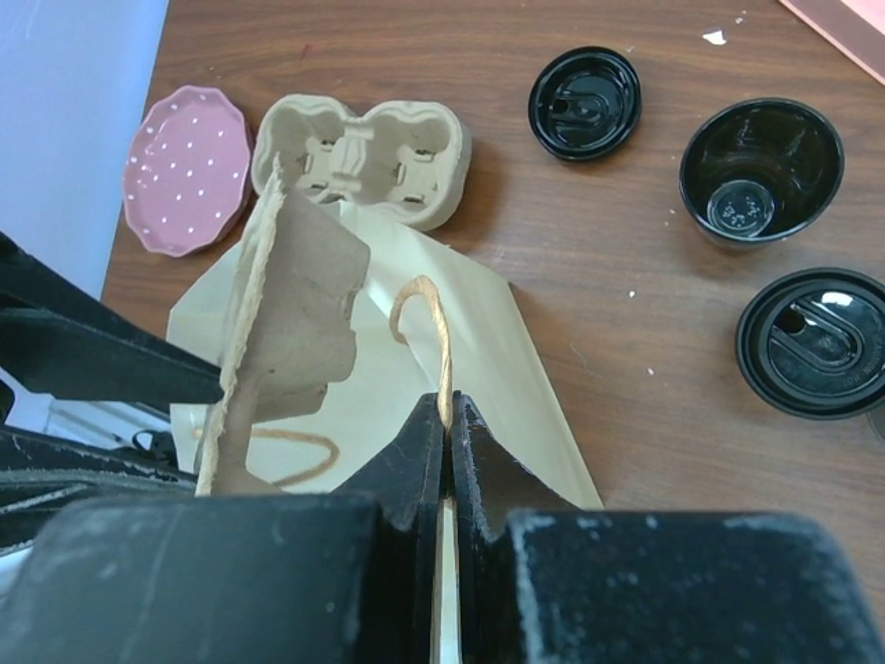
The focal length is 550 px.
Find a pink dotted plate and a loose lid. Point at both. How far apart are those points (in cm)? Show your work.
Pink dotted plate: pixel (187, 166), depth ≈ 63.1 cm
Loose lid: pixel (584, 101), depth ≈ 45.0 cm
Difference in the image plane ≈ 42.0 cm
Depth difference = 63.1 − 45.0 = 18.1 cm
Distance = √(difference in the image plane² + depth difference²) = √(42.0² + 18.1²) = 45.7 cm
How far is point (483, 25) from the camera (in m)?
0.51
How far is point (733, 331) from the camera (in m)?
0.42
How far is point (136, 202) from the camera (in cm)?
65.3
